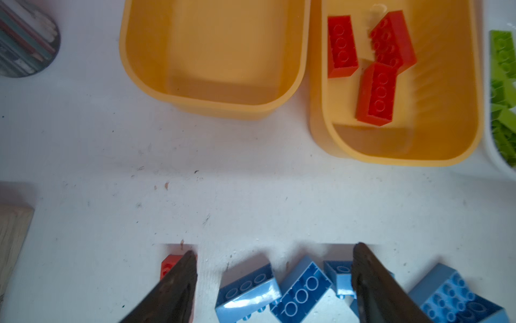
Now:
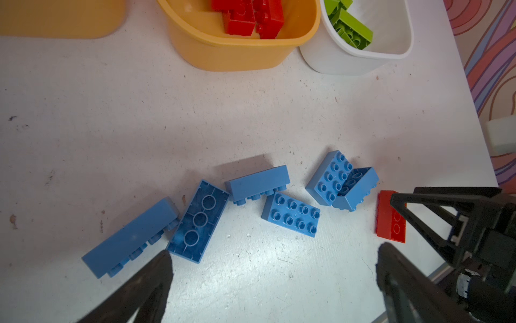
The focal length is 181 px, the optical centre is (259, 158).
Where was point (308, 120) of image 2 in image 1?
[423, 220]
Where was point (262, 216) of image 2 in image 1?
[350, 307]
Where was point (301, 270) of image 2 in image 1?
out of view
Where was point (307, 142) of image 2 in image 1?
[417, 244]
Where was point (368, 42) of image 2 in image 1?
out of view
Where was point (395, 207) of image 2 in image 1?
out of view
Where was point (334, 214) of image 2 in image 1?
out of view
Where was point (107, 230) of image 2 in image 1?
[229, 271]
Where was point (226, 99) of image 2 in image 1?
[342, 182]
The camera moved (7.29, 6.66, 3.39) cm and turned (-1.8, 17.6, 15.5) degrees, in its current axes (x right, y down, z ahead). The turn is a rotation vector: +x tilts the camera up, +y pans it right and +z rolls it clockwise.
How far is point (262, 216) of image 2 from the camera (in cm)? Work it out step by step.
Same point in image 1: (350, 307)
Lens distortion: small, but non-square pixels can throw off triangulation
Depth by eye ≈ 20.7 cm
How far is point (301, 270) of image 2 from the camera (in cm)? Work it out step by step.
Same point in image 1: out of view, so can't triangulate
Depth by eye ≈ 21.9 cm
